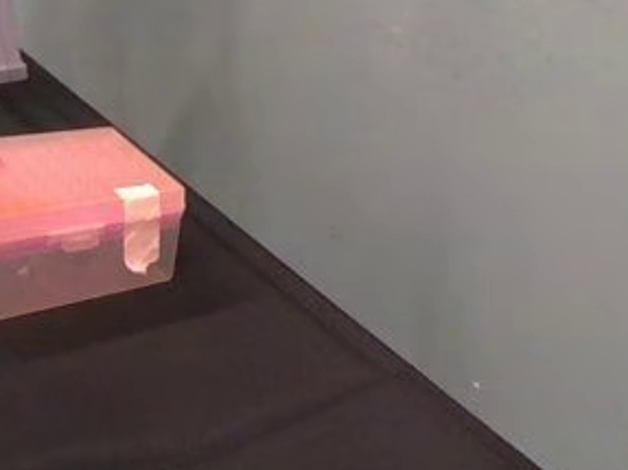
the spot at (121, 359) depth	0.406 metres
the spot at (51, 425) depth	0.364 metres
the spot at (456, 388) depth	0.919 metres
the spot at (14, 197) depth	0.410 metres
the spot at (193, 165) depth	1.230 metres
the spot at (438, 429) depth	0.393 metres
